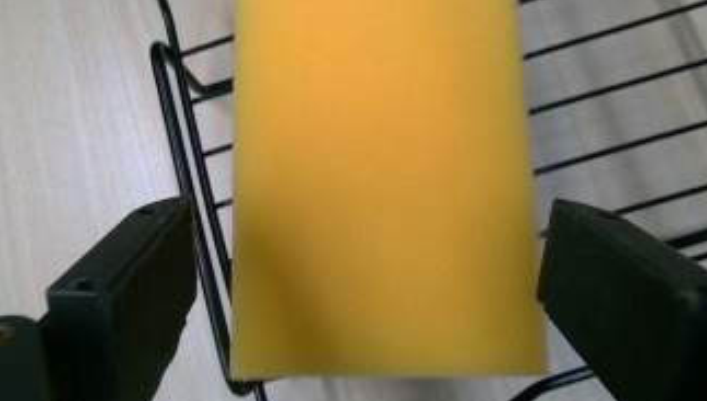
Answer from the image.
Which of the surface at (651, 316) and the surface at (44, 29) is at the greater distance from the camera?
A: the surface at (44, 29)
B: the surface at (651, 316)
A
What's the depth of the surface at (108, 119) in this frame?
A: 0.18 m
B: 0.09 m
A
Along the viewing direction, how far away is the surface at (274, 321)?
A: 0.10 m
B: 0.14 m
A
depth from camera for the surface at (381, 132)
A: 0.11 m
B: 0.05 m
A
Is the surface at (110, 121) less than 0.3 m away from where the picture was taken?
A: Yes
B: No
A
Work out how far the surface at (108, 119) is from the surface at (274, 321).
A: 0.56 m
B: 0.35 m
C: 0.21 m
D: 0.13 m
D
